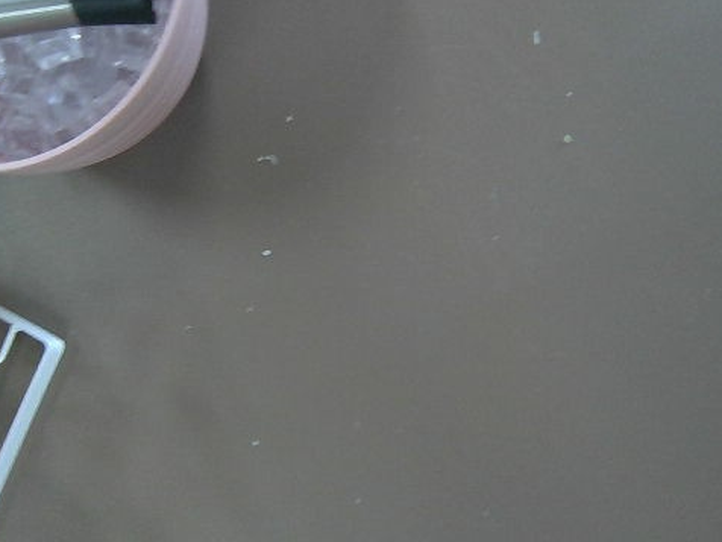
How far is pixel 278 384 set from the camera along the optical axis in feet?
1.322

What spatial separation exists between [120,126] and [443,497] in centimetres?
25.2

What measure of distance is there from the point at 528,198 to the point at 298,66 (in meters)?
0.154

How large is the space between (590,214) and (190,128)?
23.6 cm

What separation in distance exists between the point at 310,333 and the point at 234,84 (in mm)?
153

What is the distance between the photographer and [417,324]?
1.280ft

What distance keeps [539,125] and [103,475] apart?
322 millimetres

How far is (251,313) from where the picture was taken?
0.410 meters

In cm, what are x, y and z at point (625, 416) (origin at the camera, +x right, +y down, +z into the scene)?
(14.0, 7.7, 36.4)

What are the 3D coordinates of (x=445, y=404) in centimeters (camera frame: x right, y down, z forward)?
(4.6, 7.3, 38.3)

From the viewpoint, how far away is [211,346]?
41.3cm

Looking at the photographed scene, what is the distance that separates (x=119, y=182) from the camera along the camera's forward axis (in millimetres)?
433

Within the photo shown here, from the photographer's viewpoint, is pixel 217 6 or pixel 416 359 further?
pixel 217 6

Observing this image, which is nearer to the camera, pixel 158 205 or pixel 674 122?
pixel 674 122

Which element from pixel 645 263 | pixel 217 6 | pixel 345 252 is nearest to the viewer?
pixel 645 263

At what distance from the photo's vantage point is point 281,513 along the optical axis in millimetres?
396

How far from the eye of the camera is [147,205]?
16.86 inches

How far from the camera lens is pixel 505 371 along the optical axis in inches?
14.90

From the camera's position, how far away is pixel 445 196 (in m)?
0.394

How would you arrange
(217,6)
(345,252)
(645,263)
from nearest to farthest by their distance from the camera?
(645,263) → (345,252) → (217,6)

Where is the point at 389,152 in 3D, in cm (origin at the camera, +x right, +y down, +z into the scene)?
(1.6, -6.7, 40.3)

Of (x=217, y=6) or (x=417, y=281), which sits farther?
(x=217, y=6)

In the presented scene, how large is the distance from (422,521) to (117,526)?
0.591 feet
